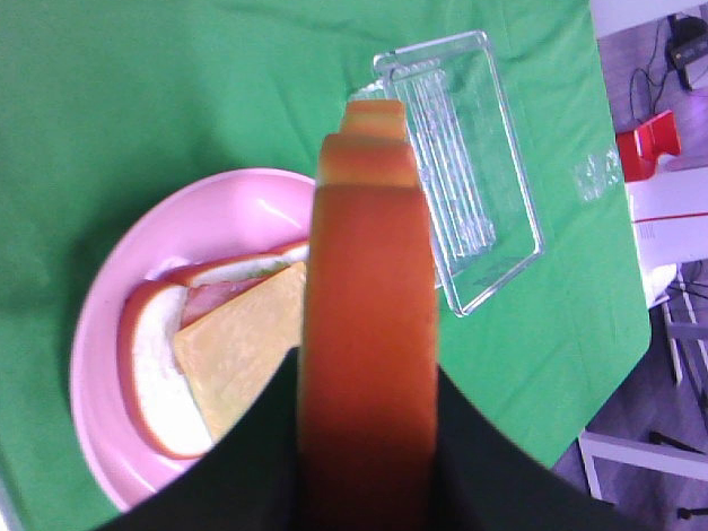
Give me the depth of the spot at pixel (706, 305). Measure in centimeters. 285.9 centimeters
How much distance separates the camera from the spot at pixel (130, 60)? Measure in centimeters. 30.3 centimeters
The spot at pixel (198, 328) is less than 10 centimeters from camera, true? No
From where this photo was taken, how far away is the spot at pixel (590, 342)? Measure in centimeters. 64.1 centimeters
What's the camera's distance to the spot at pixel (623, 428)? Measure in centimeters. 230.7 centimeters
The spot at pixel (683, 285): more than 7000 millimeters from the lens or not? No
